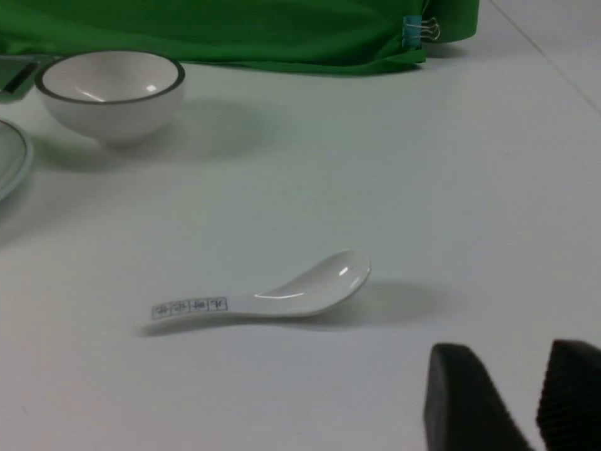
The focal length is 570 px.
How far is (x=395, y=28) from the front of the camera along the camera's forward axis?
2.008 feet

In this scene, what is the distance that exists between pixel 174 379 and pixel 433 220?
214 millimetres

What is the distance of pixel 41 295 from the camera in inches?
12.87

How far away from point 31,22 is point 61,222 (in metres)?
0.321

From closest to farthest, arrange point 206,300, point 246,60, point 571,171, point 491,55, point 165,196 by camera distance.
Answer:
point 206,300 → point 165,196 → point 571,171 → point 246,60 → point 491,55

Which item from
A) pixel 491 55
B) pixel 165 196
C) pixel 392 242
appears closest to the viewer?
pixel 392 242

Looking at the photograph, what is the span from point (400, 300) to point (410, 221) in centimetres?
8.3

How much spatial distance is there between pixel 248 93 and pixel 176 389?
0.359 metres

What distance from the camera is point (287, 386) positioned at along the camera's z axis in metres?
0.282

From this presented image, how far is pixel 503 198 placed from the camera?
43.1cm

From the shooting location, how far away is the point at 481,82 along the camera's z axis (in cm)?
61.5

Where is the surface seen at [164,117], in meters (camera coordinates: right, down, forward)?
(-0.104, -0.083, 0.441)

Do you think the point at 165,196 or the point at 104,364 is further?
the point at 165,196

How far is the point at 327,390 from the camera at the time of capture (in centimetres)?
28.1

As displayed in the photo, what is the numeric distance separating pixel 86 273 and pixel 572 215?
33.7 centimetres

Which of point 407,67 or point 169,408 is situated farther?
point 407,67

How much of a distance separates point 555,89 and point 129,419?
54.3 cm

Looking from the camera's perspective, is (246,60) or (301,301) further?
(246,60)

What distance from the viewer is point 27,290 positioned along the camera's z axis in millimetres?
329

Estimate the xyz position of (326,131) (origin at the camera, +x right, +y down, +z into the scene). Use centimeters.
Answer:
(2.3, -8.3, 50.6)

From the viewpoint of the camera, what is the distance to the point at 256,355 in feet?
0.976

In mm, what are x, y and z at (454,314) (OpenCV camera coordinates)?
(89, 52, 328)

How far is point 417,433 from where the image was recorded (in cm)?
26.4
